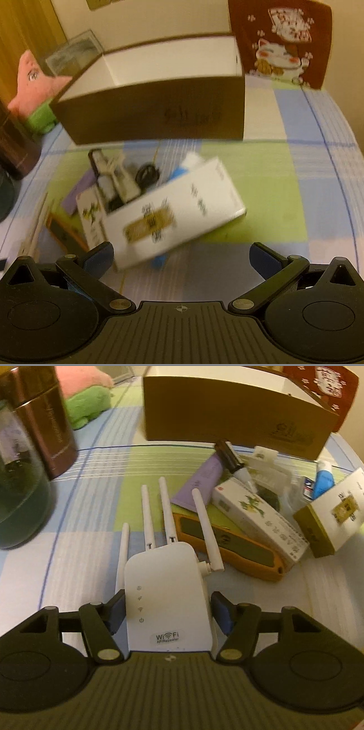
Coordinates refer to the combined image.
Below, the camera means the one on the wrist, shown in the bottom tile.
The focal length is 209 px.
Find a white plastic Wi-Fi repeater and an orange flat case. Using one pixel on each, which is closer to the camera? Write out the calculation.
White plastic Wi-Fi repeater: pixel (167, 604), depth ≈ 12.6 cm
Orange flat case: pixel (229, 545), depth ≈ 20.1 cm
Comparison: 12.6 < 20.1
Closer to the camera: white plastic Wi-Fi repeater
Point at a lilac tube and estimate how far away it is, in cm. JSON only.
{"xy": [198, 481], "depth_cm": 25.4}
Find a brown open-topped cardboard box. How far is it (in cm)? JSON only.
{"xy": [232, 419], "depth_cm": 27.5}
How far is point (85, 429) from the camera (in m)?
0.353
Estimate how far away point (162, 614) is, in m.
0.123
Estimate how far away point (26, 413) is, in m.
0.176
